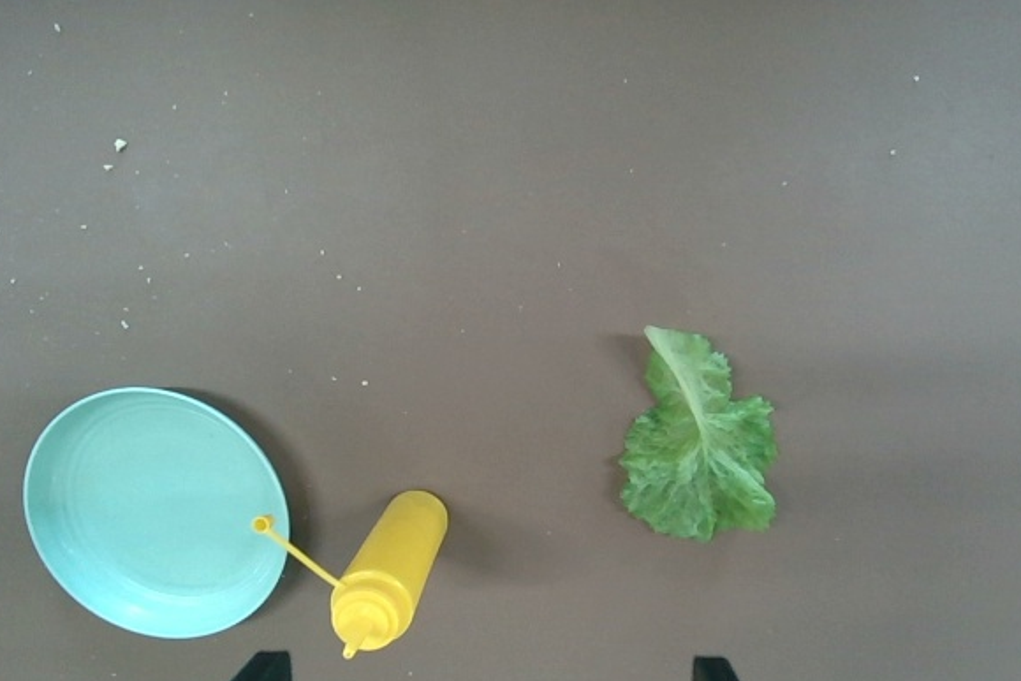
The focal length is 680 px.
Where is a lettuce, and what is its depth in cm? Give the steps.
Position in the image: (697, 454)
Endpoints: (688, 537), (719, 350)
Apparent size = sqrt((719 - 688)^2 + (537 - 350)^2) = 190 px
Actual size: about 14.2 cm
Distance = focal length * actual size / apparent size = 680 * 14.2 / 190 = 50.8 cm
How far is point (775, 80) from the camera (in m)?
0.442
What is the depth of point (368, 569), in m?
0.389
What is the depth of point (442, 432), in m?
0.507
